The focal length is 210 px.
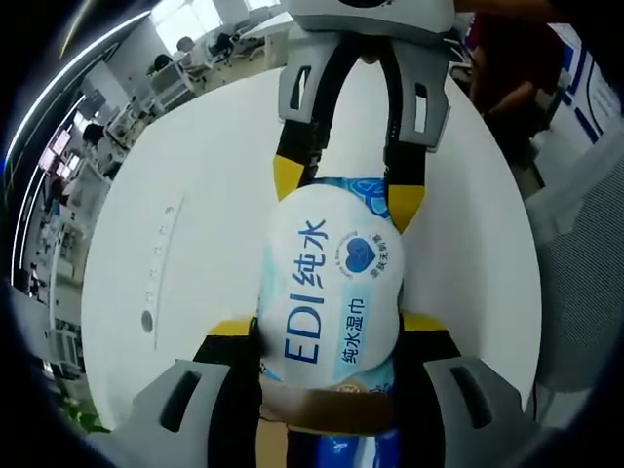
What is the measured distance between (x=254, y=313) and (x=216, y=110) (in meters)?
0.503

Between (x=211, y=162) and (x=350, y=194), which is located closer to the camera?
(x=350, y=194)

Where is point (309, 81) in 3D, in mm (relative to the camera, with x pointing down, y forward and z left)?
(-79, 93, 6)

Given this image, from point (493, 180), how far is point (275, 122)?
1.252 ft

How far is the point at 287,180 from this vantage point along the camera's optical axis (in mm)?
118

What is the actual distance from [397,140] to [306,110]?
2.00 inches

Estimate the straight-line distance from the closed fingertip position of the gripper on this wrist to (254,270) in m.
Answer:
0.134

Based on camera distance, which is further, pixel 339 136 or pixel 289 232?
pixel 339 136

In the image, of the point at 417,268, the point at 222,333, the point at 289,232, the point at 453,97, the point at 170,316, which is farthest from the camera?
the point at 453,97

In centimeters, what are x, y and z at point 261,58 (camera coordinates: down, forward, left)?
(-274.0, 242.0, 96.2)

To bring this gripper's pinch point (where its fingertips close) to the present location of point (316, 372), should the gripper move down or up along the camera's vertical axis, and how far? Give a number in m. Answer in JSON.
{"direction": "down", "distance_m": 0.022}

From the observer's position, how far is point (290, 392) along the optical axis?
168 millimetres

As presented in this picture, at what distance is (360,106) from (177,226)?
38.1cm

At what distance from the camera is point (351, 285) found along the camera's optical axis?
0.093 metres

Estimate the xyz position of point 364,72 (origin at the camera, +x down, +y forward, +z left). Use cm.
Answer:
(-35.9, 37.6, -10.1)

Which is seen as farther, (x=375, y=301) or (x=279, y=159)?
(x=279, y=159)

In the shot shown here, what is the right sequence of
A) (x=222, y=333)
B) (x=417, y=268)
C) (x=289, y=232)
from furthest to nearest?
1. (x=417, y=268)
2. (x=289, y=232)
3. (x=222, y=333)

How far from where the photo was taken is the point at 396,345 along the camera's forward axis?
0.083m

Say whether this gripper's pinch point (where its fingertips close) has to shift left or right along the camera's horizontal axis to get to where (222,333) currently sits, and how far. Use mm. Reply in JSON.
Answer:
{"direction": "left", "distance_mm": 43}

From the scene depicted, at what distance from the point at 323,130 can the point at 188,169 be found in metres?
0.370

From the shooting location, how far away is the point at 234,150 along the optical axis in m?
0.335

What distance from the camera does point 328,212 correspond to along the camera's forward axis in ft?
0.347

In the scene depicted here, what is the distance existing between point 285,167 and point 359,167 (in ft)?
0.562

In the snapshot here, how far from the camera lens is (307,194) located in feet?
0.365

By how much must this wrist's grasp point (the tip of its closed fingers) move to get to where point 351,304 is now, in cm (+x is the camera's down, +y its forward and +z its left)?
(-1.4, -3.4, -1.7)

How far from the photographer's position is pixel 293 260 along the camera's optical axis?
10.1 cm

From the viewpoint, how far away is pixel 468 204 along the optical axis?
0.704ft
